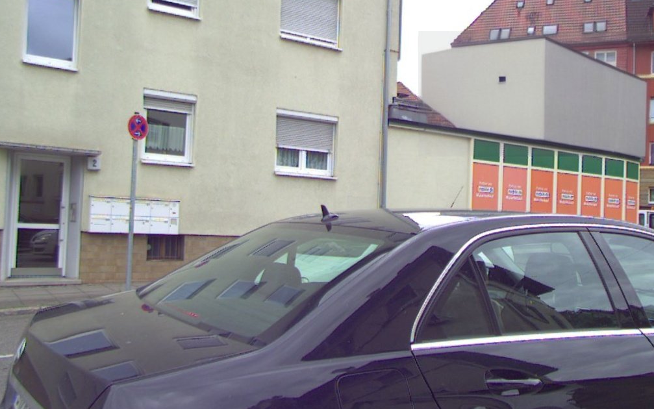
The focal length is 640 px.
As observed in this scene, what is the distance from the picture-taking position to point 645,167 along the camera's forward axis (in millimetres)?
47626

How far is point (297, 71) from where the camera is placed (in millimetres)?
14398

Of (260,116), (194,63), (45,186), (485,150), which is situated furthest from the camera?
(485,150)

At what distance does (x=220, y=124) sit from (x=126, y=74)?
6.91 ft

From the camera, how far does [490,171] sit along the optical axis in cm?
1778

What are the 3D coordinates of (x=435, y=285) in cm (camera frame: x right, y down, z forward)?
(62, 45, 364)

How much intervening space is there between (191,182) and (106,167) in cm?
171

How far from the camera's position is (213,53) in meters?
13.3

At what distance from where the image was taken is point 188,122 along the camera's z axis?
13.1 meters

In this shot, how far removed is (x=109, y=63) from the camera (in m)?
12.1

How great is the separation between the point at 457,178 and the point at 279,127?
17.9ft

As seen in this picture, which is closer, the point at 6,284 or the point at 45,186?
the point at 6,284

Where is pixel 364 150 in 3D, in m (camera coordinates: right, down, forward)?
(0.91, -1.26, 15.43)

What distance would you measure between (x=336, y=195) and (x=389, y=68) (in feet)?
11.2

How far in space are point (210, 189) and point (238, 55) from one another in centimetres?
282

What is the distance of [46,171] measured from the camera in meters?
16.0

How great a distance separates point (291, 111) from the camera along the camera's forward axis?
47.4ft

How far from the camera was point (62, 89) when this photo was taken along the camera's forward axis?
11718 mm

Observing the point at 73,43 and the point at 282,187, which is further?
the point at 282,187

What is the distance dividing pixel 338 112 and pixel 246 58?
2.55 meters

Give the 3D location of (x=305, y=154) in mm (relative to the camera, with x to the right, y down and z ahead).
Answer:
(-489, -1132, 14855)

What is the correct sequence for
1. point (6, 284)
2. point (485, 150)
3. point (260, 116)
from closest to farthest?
1. point (6, 284)
2. point (260, 116)
3. point (485, 150)

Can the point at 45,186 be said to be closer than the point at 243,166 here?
No
